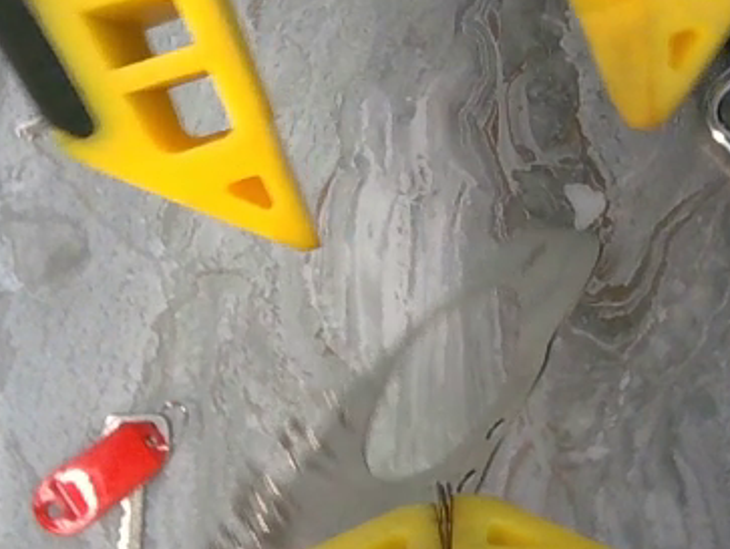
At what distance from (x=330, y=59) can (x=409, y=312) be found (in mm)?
117

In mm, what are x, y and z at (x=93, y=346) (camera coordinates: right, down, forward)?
(-101, 27, 305)

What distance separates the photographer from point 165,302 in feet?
1.020

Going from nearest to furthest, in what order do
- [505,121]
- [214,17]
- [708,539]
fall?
[214,17]
[708,539]
[505,121]

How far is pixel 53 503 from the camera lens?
288mm

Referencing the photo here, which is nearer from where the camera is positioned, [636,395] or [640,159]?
[636,395]

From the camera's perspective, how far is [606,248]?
0.331 m

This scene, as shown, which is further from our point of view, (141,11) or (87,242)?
(87,242)

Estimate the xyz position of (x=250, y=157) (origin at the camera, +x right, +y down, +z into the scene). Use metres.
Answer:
(-0.015, -0.016, 0.106)

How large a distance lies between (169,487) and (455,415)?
109 mm

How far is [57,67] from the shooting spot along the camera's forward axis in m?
0.098

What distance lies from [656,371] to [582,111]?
0.393ft

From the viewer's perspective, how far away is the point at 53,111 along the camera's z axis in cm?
10.1

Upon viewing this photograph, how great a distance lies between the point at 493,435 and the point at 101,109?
0.778 ft

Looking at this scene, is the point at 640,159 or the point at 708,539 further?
the point at 640,159

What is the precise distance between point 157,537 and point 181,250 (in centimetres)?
10.7

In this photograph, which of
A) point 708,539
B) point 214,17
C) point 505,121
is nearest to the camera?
point 214,17

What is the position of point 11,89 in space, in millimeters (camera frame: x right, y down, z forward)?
(-143, -75, 329)

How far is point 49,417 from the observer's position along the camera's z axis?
297 millimetres

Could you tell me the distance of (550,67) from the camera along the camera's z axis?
351 mm

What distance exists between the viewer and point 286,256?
319 millimetres

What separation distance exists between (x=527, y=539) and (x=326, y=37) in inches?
11.73

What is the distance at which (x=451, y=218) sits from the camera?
0.329 metres
